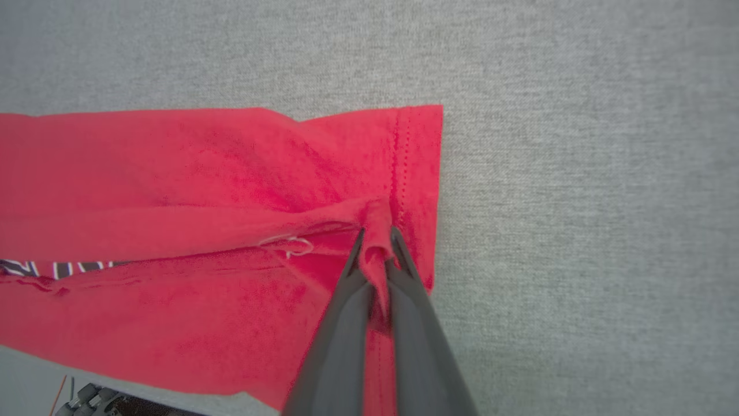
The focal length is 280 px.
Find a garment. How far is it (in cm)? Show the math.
Pixel: (224, 198)
Edges: (220, 110), (220, 393)
Size in pixels = 393 - 110 = 283 px
Physical size ≈ 13.0 cm
Distance = focal length × physical size / size in pixels = 280 × 13.0 / 283 = 12.9 cm
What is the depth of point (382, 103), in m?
0.12
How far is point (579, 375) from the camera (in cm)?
10.5
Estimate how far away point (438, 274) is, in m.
0.12
